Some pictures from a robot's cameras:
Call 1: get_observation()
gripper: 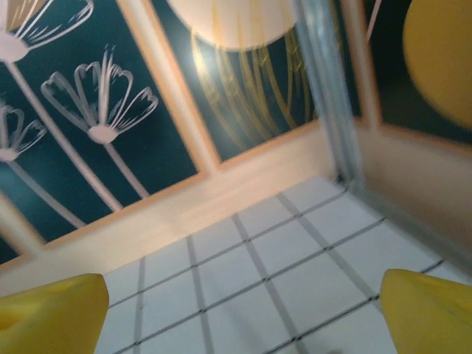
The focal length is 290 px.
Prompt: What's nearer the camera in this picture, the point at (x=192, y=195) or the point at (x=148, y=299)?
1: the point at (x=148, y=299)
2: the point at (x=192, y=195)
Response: 1

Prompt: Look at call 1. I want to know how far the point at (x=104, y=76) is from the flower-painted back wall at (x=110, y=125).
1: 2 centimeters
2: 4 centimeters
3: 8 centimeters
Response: 3

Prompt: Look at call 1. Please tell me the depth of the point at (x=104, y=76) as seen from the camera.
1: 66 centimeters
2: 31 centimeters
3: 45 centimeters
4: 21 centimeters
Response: 3

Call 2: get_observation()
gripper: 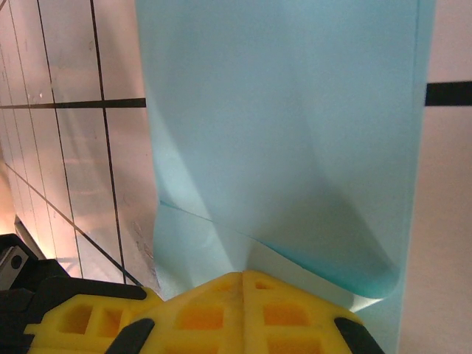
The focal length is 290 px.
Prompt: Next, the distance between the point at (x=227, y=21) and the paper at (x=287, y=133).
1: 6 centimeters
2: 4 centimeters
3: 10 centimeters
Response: 2

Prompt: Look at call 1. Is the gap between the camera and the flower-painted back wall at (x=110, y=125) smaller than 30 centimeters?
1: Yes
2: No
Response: 2

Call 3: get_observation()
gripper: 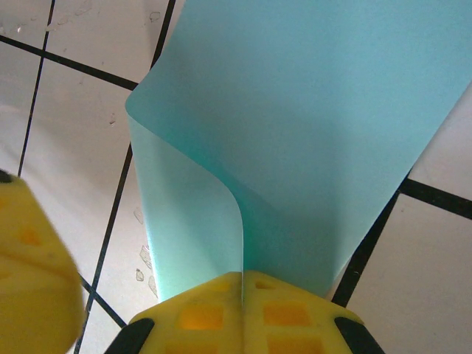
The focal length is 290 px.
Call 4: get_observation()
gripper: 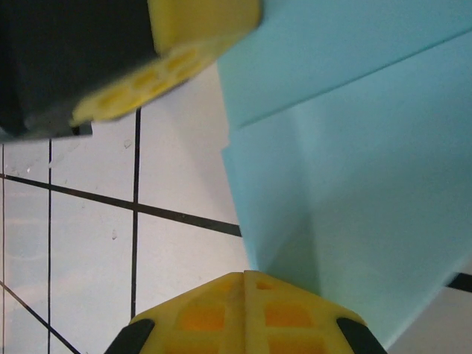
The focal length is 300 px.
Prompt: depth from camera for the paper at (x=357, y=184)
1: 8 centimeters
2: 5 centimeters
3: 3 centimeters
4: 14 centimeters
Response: 1

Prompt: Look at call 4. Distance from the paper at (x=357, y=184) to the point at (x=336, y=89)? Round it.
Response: 3 centimeters

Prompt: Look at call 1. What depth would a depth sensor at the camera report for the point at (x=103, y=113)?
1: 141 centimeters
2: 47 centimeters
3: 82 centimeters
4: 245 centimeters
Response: 2

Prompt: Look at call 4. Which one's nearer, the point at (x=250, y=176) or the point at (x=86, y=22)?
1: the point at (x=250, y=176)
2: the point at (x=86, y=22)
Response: 2

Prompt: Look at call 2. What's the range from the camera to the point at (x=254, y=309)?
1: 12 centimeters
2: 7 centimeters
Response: 2

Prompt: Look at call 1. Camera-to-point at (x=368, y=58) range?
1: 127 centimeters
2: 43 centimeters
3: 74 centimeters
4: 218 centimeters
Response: 2

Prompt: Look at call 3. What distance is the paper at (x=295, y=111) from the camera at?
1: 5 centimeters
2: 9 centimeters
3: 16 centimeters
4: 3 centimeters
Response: 2

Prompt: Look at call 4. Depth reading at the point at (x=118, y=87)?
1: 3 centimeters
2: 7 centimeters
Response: 2

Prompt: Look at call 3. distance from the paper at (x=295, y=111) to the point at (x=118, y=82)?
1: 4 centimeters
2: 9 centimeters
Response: 2

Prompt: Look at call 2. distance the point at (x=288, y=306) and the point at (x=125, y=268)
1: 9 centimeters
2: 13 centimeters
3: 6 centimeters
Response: 2

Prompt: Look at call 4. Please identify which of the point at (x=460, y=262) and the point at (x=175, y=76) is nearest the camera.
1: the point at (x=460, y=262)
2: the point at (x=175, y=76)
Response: 1

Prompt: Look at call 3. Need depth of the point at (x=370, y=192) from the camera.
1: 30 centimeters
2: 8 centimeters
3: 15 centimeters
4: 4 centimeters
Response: 2

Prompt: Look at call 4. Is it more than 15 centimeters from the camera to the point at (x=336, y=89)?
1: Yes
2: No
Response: 2

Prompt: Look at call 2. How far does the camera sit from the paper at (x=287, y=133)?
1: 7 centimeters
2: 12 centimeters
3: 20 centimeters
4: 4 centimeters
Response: 1

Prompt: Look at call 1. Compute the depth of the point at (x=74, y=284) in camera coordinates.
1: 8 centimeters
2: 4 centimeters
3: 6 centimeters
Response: 1

